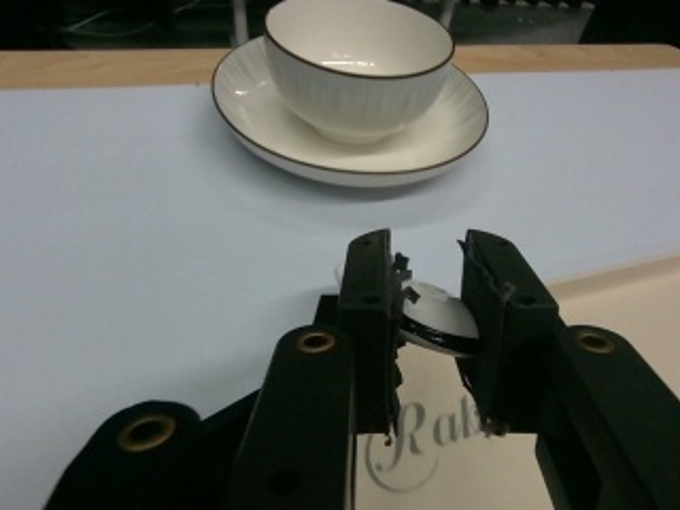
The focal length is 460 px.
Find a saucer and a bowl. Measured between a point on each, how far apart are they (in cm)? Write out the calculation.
Saucer: at (417, 154), depth: about 30.9 cm
Bowl: at (358, 52), depth: about 31.9 cm
Offset across the image: about 8.4 cm
Depth offset = 31.9 - 30.9 = 1.0 cm
Total distance = sqrt(offset across the image^2 + depth offset^2) = sqrt(8.4^2 + 1.0^2) = 8.5 cm
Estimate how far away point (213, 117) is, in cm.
31.7
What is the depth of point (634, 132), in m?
0.390
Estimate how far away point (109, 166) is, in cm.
27.2
